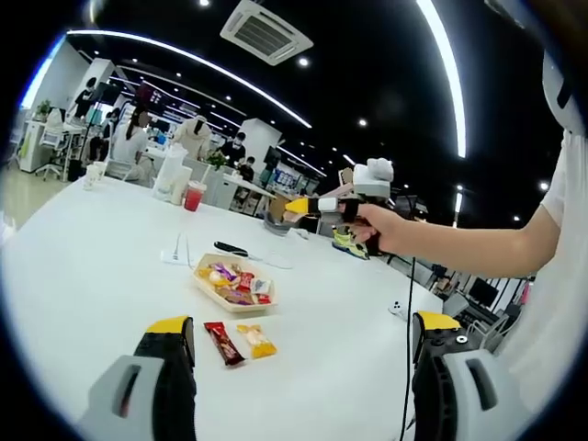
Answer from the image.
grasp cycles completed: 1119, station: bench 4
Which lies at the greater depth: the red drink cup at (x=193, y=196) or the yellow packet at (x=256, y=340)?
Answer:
I think the red drink cup.
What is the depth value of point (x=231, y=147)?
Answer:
Somewhere near 369.3 centimeters.
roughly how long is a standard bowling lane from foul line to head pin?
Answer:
It's about 18.3 metres, or 60 feet.
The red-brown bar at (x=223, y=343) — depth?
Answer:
Looks like 25.1 centimeters.
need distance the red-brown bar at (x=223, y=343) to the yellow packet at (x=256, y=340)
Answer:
Around 6.2 centimeters.
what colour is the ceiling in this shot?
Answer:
The ceiling is black.
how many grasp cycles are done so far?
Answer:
1119 grasp cycles have been completed.
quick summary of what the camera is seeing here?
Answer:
A fisheye view of a white table with a small tray of wrapped snacks and two more wrapped snacks in front of it, gripper jaws at the bottom edge, an arm holding a yellow-tipped device on the right, and people working in an office behind.
